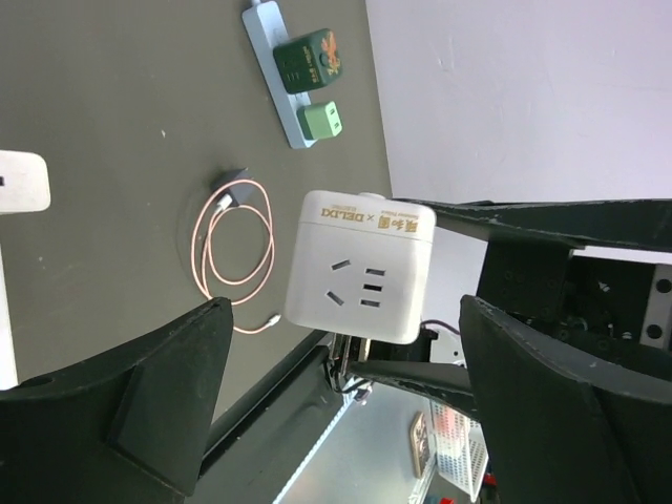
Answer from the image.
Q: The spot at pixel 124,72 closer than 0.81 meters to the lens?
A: yes
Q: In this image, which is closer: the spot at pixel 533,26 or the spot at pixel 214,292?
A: spot at pixel 214,292
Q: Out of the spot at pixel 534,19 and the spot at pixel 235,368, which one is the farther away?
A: spot at pixel 534,19
